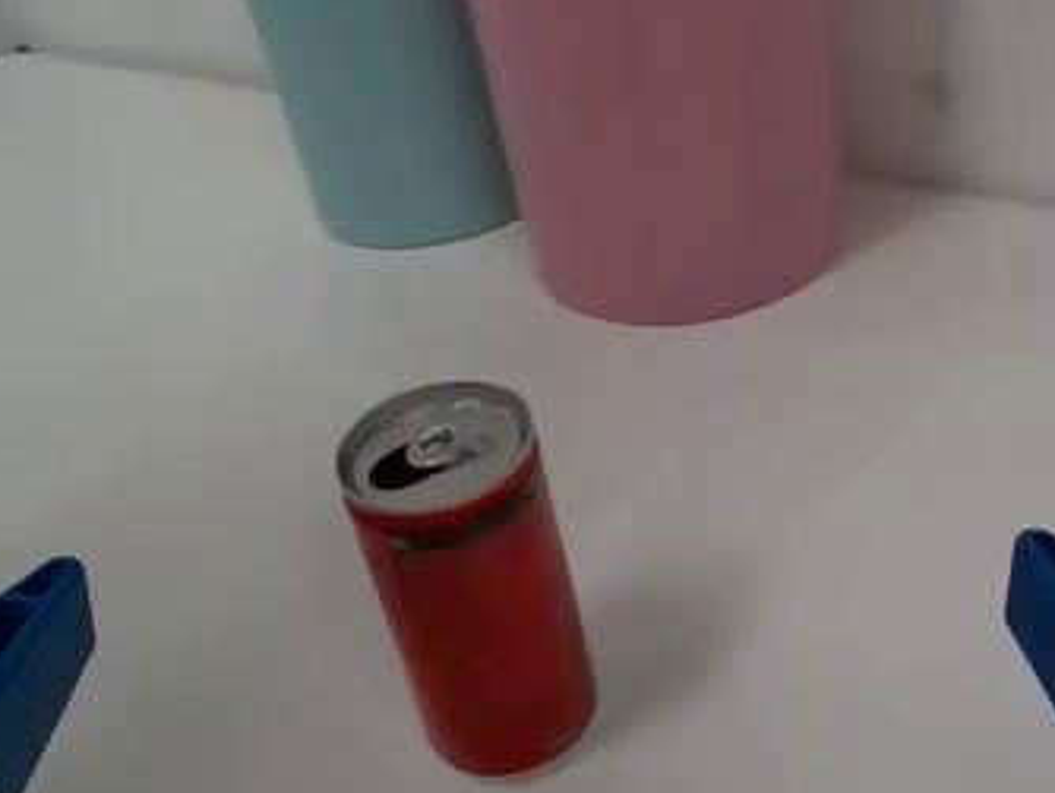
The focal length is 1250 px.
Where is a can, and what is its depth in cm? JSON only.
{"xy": [462, 548], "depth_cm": 30.6}
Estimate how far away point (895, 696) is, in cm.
34.9
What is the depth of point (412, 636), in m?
0.33
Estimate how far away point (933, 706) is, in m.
0.34
